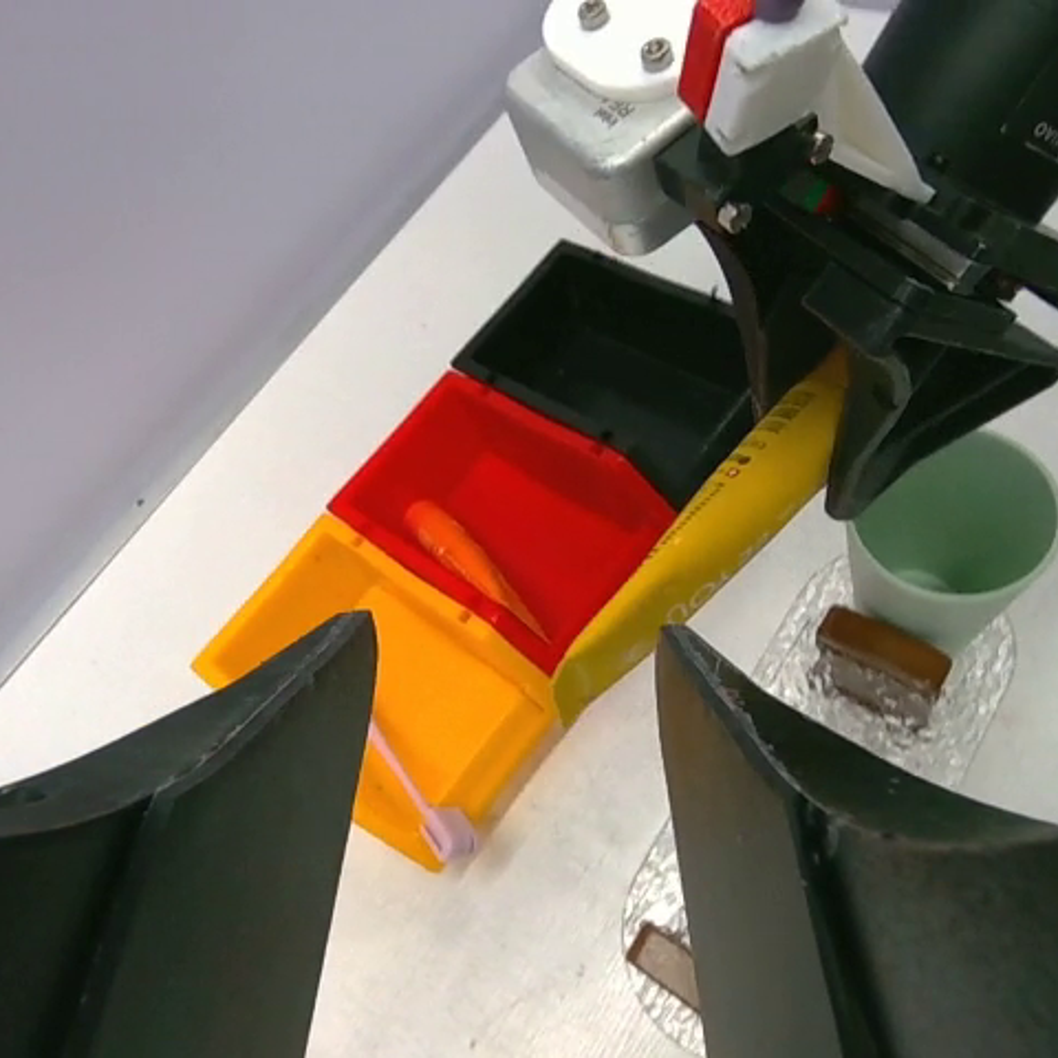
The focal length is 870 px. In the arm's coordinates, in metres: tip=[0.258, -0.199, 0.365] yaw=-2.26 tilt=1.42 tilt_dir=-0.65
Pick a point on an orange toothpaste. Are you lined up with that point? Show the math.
Orange toothpaste: pixel (479, 563)
Going straight down, the gripper lands at: (698, 909)
Offset right in the picture: about -0.106 m
Offset up in the picture: about 0.180 m
Picture right, in the arm's axes = (cos(yaw), sin(yaw)) = (cos(-2.26), sin(-2.26)) = (-0.636, -0.772)
Picture up, in the arm's axes = (-sin(yaw), cos(yaw)) = (0.772, -0.636)
Move = offset right * picture right + offset up * picture up = -0.106 * (-0.636, -0.772) + 0.180 * (0.772, -0.636) = (0.206, -0.033) m
Target = tip + move = (0.258, -0.199) + (0.206, -0.033) = (0.464, -0.232) m
Distance to move = sqrt(0.206^2 + (-0.033)^2) = 0.209 m
Lined up (within 0.02 m)? 0.209 >= 0.02, so no
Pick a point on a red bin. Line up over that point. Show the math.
Red bin: pixel (556, 477)
Going straight down, the gripper lands at: (698, 909)
Offset right in the picture: about -0.069 m
Offset up in the picture: about 0.257 m
Picture right, in the arm's axes = (cos(yaw), sin(yaw)) = (cos(-2.26), sin(-2.26)) = (-0.636, -0.772)
Picture up, in the arm's axes = (-sin(yaw), cos(yaw)) = (0.772, -0.636)
Move = offset right * picture right + offset up * picture up = -0.069 * (-0.636, -0.772) + 0.257 * (0.772, -0.636) = (0.242, -0.110) m
Target = tip + move = (0.258, -0.199) + (0.242, -0.110) = (0.500, -0.309) m
Distance to move = sqrt(0.242^2 + (-0.110)^2) = 0.266 m
Lined up already (within 0.02 m)? 0.266 >= 0.02, so no
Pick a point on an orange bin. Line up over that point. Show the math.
Orange bin: pixel (298, 598)
Going straight down, the gripper lands at: (698, 909)
Offset right in the picture: about -0.222 m
Offset up in the picture: about 0.172 m
Picture right, in the arm's axes = (cos(yaw), sin(yaw)) = (cos(-2.26), sin(-2.26)) = (-0.636, -0.772)
Picture up, in the arm's axes = (-sin(yaw), cos(yaw)) = (0.772, -0.636)
Move = offset right * picture right + offset up * picture up = -0.222 * (-0.636, -0.772) + 0.172 * (0.772, -0.636) = (0.274, 0.062) m
Target = tip + move = (0.258, -0.199) + (0.274, 0.062) = (0.532, -0.137) m
Distance to move = sqrt(0.274^2 + 0.062^2) = 0.281 m
Lined up already (within 0.02 m)? 0.281 >= 0.02, so no
